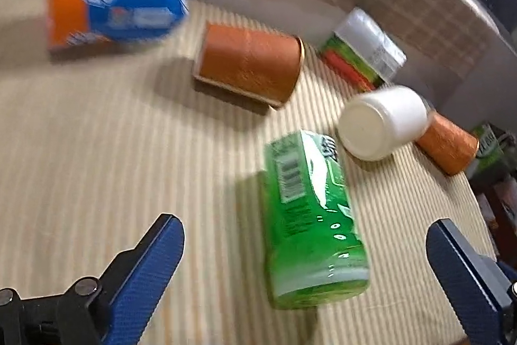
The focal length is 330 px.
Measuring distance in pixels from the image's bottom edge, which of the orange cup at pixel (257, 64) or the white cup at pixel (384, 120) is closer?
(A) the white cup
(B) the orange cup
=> (A) the white cup
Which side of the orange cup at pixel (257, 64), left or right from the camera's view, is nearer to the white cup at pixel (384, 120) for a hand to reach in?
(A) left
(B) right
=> (B) right
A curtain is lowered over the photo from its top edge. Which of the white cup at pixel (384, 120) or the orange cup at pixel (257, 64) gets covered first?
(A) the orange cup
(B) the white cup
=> (A) the orange cup
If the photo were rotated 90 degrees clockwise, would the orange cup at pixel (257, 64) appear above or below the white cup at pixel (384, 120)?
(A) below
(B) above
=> (B) above
